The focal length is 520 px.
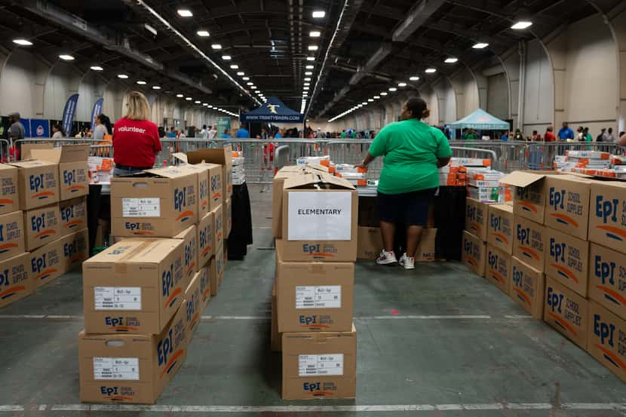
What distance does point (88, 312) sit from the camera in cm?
270

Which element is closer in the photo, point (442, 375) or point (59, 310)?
point (442, 375)

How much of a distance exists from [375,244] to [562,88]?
51.6ft

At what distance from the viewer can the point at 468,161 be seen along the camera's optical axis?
6.22m

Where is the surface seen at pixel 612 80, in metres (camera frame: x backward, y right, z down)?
(-16.25, 9.31, -3.98)

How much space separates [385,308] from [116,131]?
10.5 ft

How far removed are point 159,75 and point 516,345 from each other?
3108cm

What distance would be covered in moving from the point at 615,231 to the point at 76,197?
495 centimetres

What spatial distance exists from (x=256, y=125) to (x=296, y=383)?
1533 cm

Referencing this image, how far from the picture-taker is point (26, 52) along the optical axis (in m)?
21.9

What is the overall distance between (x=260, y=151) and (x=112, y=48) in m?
11.7

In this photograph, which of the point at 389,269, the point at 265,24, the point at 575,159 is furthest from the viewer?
the point at 265,24

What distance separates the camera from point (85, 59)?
25297 mm

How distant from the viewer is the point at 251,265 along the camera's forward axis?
19.2 feet

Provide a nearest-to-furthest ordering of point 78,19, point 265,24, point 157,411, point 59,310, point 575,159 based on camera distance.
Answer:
1. point 157,411
2. point 59,310
3. point 575,159
4. point 78,19
5. point 265,24

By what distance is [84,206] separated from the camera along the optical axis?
18.8 feet

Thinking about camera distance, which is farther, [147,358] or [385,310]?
[385,310]

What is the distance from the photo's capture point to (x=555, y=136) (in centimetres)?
1866

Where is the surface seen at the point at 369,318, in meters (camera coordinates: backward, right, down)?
(-4.16, 0.45, 0.87)

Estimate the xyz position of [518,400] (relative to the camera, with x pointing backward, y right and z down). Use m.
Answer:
(-2.89, 1.13, 1.06)

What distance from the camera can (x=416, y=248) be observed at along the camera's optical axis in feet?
19.4

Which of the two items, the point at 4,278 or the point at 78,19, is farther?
the point at 78,19

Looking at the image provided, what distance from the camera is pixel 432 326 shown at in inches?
157
